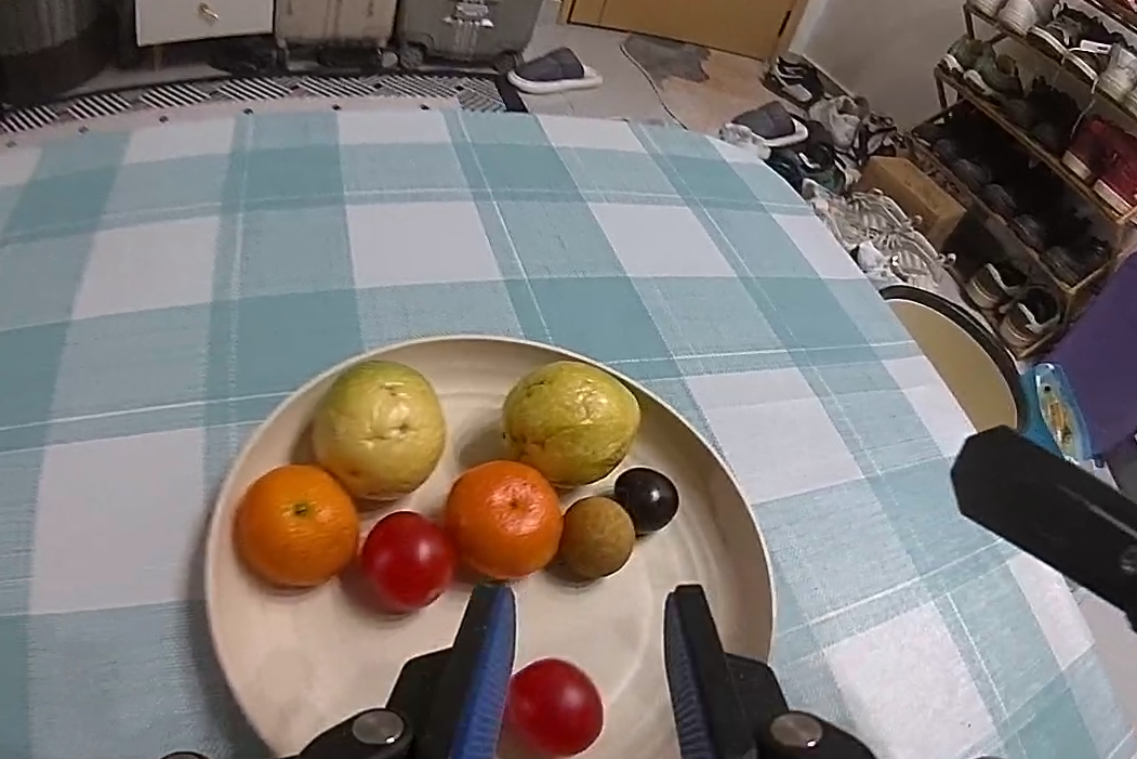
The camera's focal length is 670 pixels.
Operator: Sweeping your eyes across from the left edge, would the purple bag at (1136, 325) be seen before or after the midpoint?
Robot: After.
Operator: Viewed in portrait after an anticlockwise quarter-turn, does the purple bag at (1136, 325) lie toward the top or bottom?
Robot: Top.
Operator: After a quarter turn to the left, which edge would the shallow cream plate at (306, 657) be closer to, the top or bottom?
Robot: Bottom.
